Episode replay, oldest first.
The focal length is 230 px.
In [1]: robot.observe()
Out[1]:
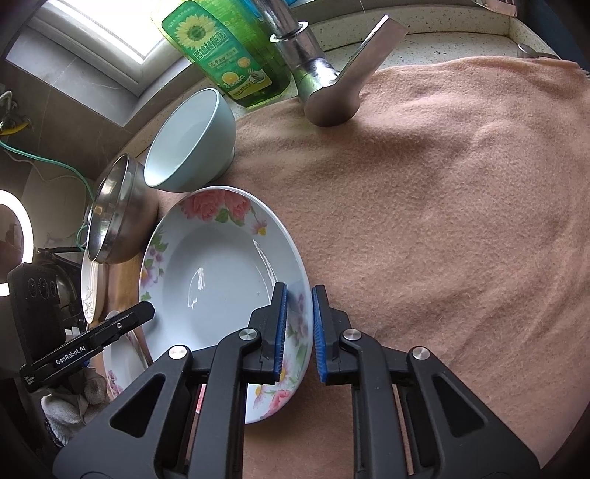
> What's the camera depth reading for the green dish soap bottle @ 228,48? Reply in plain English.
The picture puts the green dish soap bottle @ 228,48 at a depth of 17.5 cm.
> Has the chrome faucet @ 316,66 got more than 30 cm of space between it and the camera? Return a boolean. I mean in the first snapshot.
False
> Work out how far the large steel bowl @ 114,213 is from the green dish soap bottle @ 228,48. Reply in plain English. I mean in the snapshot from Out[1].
The large steel bowl @ 114,213 and the green dish soap bottle @ 228,48 sit about 20.9 cm from each other.
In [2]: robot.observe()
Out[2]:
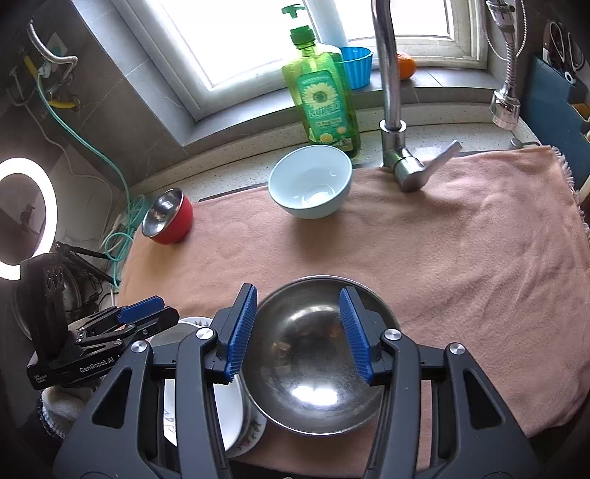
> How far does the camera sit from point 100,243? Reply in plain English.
Point 100,243 is at a depth of 48.4 cm.
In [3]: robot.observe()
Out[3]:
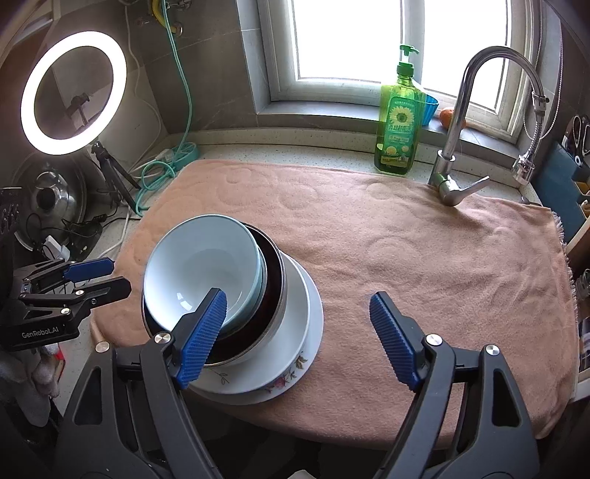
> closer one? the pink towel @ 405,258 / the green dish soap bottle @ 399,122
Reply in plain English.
In the depth comparison of the pink towel @ 405,258 and the green dish soap bottle @ 399,122, the closer one is the pink towel.
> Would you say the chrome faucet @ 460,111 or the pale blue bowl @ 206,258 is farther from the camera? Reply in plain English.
Of the two, the chrome faucet @ 460,111 and the pale blue bowl @ 206,258, the farther is the chrome faucet.
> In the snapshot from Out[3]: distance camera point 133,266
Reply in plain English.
Seen from the camera, point 133,266 lies at a depth of 31.7 cm.
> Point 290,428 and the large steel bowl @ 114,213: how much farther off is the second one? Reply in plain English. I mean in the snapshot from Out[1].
The difference in camera distance, the large steel bowl @ 114,213 minus point 290,428, is 5.0 cm.
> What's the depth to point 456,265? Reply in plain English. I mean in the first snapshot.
Looking through the camera, point 456,265 is about 10.4 cm away.
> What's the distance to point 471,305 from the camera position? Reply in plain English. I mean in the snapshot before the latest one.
The z-distance from the camera to point 471,305 is 18.7 cm.
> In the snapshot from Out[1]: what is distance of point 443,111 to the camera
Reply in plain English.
Seen from the camera, point 443,111 lies at a depth of 12.2 cm.
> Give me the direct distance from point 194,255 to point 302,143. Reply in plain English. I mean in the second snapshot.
Between point 194,255 and point 302,143, the distance is 30.4 cm.
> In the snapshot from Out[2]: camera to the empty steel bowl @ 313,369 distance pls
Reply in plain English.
The z-distance from the camera to the empty steel bowl @ 313,369 is 18.2 cm.
